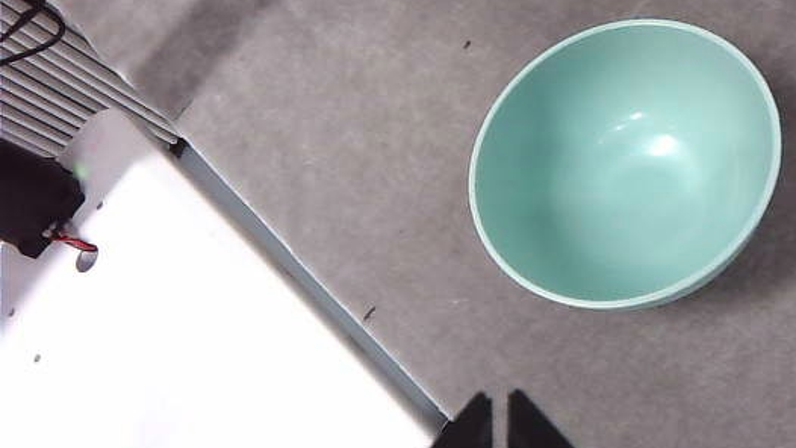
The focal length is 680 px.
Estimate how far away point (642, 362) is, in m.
0.287
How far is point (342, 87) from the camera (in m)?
0.408
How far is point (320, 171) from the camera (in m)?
0.393
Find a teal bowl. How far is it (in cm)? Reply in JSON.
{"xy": [627, 155], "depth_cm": 31.2}
